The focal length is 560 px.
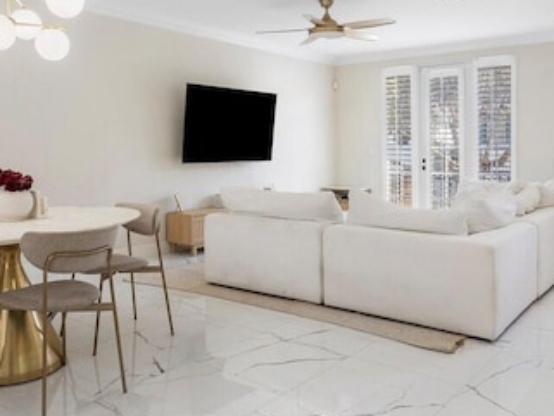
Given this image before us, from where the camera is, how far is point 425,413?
2522 millimetres

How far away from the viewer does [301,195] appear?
4.19 m

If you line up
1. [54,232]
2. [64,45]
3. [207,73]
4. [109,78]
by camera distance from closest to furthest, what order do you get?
[54,232] < [64,45] < [109,78] < [207,73]

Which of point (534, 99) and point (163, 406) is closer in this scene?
point (163, 406)

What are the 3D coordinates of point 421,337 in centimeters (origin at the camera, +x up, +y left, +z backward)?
(-76, -85, -344)

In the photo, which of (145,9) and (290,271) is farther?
(145,9)

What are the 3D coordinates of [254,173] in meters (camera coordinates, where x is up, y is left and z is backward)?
(0.47, 0.31, -7.35)

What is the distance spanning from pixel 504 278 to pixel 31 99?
3.94m

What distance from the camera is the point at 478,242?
342 centimetres

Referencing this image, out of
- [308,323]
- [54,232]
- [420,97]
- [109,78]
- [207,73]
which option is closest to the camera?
[54,232]

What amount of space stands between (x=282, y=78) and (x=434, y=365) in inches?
213

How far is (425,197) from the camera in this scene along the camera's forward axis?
27.3 feet

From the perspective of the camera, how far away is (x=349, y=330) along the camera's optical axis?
3.59 meters

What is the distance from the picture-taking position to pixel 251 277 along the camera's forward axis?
4.41 m

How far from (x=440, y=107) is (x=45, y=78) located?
5.51 metres

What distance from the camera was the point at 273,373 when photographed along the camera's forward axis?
292 cm

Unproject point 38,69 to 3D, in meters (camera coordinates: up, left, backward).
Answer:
(1.22, 2.11, -4.69)

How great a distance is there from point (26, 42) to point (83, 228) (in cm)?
280

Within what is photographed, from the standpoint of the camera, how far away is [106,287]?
4.84 metres

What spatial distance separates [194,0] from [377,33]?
274 centimetres

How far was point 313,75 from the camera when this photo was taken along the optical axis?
839 centimetres

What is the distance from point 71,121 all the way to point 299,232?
2.46m

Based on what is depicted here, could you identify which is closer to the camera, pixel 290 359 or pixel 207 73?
pixel 290 359
